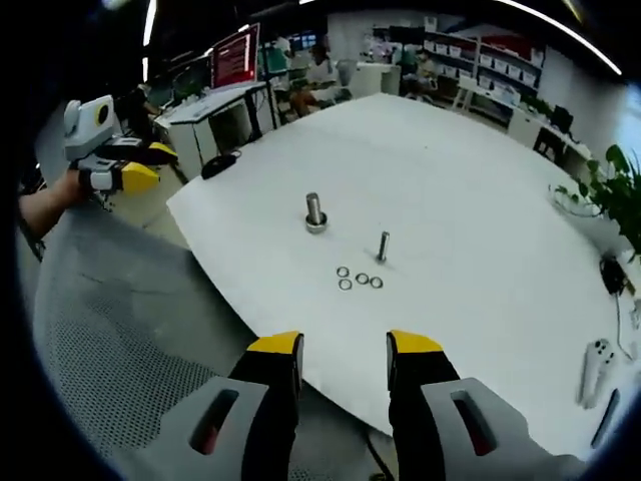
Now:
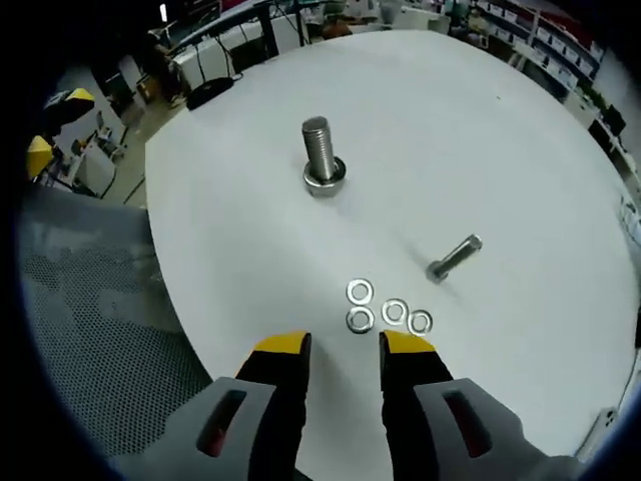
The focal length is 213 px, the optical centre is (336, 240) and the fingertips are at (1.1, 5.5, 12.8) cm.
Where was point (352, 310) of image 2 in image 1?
[340, 281]
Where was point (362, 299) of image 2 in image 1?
[344, 275]
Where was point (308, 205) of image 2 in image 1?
[310, 238]
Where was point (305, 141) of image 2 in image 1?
[308, 204]
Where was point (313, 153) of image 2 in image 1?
[311, 210]
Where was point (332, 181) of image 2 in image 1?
[321, 224]
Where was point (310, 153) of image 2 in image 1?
[310, 210]
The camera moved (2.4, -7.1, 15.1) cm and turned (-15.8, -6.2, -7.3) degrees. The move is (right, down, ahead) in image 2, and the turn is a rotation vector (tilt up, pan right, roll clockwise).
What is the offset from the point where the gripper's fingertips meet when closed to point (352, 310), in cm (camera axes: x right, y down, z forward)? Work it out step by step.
Same point in image 1: (340, 281)
Lens distortion: small
Corrected for the turn = (340, 281) rotated by (15.8, 6.2, 7.3) degrees = (362, 224)
Shift in y = 224 - 310 = -86 px
Pixels from centre = 224 - 240 = -16 px
Depth = (focal length * move down - pixels from centre * move ahead) / shift = (213 * (-7.1) - (-16) * 15.1) / (-86) = (-1512.3 - (-241.6)) / (-86) = -1270.7 / (-86) = 14.8 cm
Right of the camera ~ 1.1 cm
Down from the camera ~ 5.1 cm
Offset = (right, down, depth) - fingertips = (1.1, 5.1, 14.8) - (1.1, 5.5, 12.8) = (0.0, -0.4, 2.0) cm
Would closing now pinch that exact spot? no
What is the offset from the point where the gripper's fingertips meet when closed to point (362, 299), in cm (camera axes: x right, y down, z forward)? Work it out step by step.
Same point in image 1: (344, 275)
Lens distortion: small
Corrected for the turn = (344, 275) rotated by (15.8, 6.2, 7.3) degrees = (366, 218)
Shift in y = 218 - 299 = -81 px
Pixels from centre = 218 - 240 = -22 px
Depth = (focal length * move down - pixels from centre * move ahead) / shift = (213 * (-7.1) - (-22) * 15.1) / (-81) = (-1512.3 - (-332.2)) / (-81) = -1180.1 / (-81) = 14.6 cm
Right of the camera = (x - centre x) * depth / focal length = (362 - 336) * 14.6 / 213 = 1.8 cm
Down from the camera = (y - centre y) * depth / focal length = (299 - 240) * 14.6 / 213 = 4.0 cm
Offset = (right, down, depth) - fingertips = (1.8, 4.0, 14.6) - (1.1, 5.5, 12.8) = (0.7, -1.5, 1.8) cm
Would closing now pinch that exact spot? no
